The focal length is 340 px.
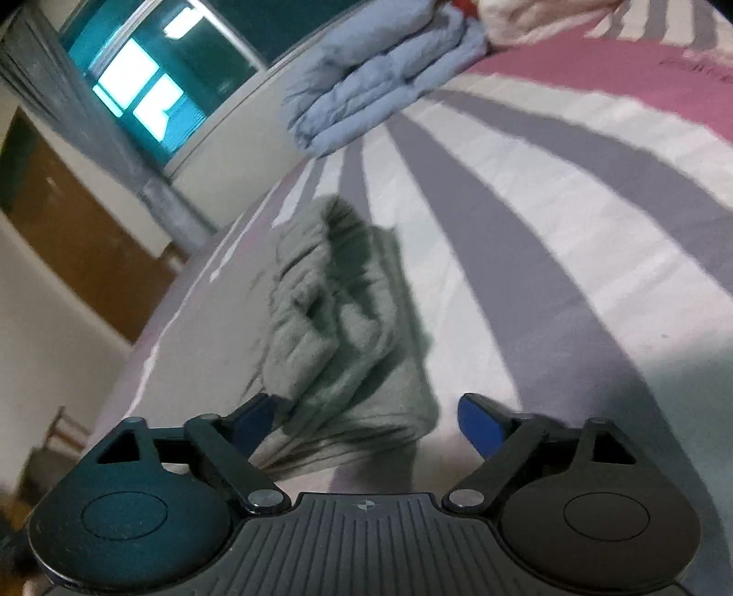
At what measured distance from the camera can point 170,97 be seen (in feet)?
4.306

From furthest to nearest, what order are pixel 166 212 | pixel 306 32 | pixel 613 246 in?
pixel 166 212 > pixel 306 32 > pixel 613 246

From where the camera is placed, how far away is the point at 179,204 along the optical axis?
1557 mm

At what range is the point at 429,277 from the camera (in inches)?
7.66

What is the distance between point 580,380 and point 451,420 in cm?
5.2

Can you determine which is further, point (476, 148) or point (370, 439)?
point (476, 148)

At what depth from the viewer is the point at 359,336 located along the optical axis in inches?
5.71

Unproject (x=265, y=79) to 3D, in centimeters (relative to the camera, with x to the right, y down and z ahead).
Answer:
(-51.8, -118.7, 132.8)

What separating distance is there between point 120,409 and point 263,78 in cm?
157.4

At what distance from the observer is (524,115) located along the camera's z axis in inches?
10.48

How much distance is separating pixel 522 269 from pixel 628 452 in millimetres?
108

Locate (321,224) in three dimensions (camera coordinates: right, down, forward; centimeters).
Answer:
(-2.8, -5.6, 19.5)

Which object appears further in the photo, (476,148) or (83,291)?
(83,291)

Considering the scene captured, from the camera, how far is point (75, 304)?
1.855 metres

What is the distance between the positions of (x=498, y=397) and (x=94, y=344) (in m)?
2.760

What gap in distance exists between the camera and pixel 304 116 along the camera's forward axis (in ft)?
2.317

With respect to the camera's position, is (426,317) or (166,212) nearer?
(426,317)

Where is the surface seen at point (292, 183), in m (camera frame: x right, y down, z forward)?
(-0.193, -0.342, 0.799)

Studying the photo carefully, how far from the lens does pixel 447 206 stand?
0.236 metres

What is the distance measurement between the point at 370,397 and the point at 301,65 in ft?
2.689

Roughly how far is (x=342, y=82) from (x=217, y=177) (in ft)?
3.888

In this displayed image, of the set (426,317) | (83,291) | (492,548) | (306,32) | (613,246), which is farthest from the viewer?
(83,291)

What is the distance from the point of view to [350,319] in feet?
0.497
